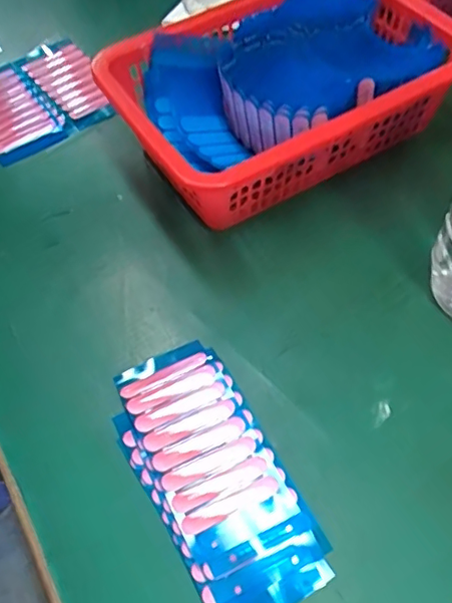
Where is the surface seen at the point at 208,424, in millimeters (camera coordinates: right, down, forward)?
(-9, 65, 288)

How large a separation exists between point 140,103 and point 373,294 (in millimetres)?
216

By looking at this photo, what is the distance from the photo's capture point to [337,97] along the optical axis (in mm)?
366

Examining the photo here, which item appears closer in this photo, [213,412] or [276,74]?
[213,412]

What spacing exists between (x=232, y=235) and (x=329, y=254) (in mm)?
66

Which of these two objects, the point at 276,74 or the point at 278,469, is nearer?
the point at 278,469

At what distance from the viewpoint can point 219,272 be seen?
1.184 ft

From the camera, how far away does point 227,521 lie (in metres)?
0.257

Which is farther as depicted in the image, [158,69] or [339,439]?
[158,69]

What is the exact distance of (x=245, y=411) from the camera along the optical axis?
0.292 m

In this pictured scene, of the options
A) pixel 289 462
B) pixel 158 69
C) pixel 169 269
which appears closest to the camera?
pixel 289 462

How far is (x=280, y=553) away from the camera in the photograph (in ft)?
0.828

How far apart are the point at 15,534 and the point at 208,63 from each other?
1.244 feet

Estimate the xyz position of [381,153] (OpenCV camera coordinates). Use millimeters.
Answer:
(110, -103, 408)

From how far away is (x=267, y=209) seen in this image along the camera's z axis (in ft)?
1.259

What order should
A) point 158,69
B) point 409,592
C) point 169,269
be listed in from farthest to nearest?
point 158,69 → point 169,269 → point 409,592

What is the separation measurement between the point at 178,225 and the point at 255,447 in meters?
0.175

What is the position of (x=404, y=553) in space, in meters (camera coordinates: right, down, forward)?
(0.085, 0.120, 0.256)

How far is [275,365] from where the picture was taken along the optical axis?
317mm

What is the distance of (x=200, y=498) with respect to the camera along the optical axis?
0.265 m

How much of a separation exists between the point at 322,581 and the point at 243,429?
82 mm

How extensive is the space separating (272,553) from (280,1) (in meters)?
0.383

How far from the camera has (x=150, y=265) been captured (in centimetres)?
36.5
